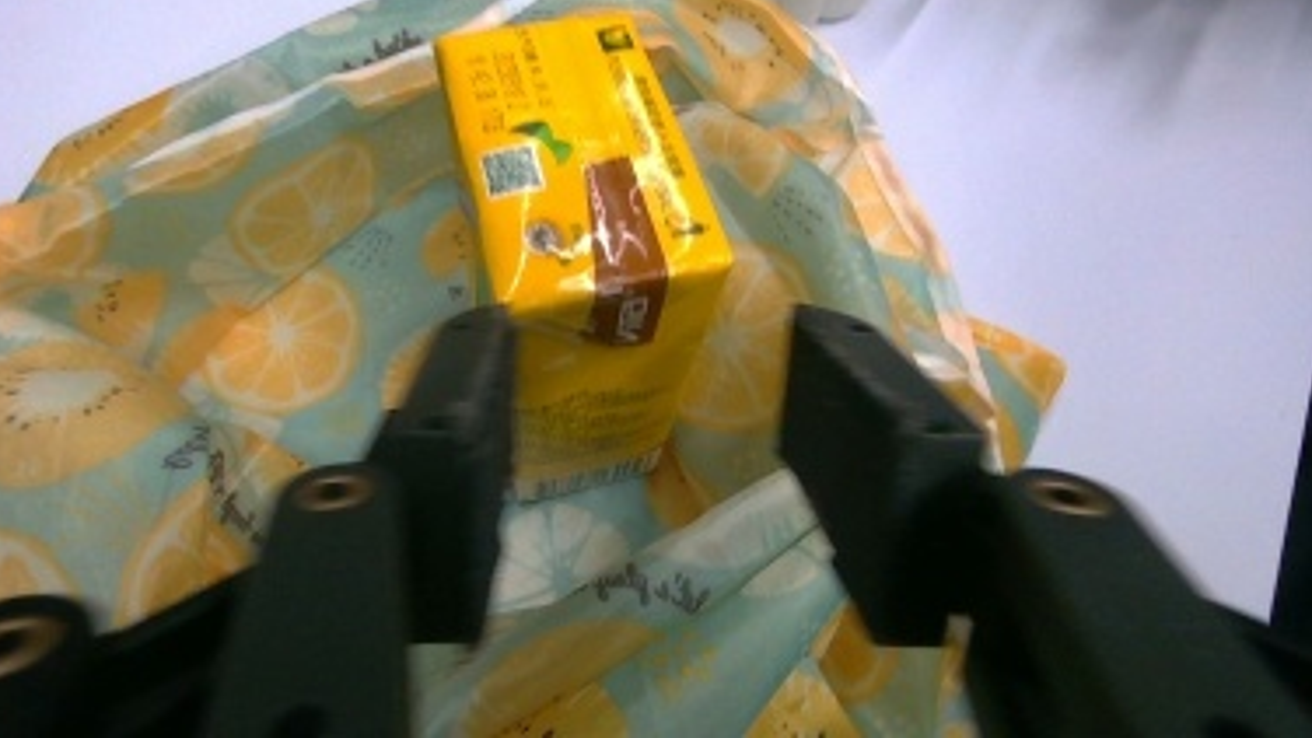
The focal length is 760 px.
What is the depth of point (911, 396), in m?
0.077
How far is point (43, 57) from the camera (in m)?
0.279
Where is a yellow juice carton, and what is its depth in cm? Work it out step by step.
Pixel: (607, 257)
Edges: (486, 268), (720, 226)
Span in the image = √((720 - 486)² + (268 - 226)²) = 238 px
Actual span ≈ 3.9 cm
Depth = focal length × actual span / span in the image = 760 × 3.9 / 238 = 12.5 cm
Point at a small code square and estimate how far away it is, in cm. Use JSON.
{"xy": [509, 166], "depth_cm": 12.9}
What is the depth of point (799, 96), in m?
0.239
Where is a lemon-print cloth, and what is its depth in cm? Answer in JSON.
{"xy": [19, 379], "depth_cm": 15.6}
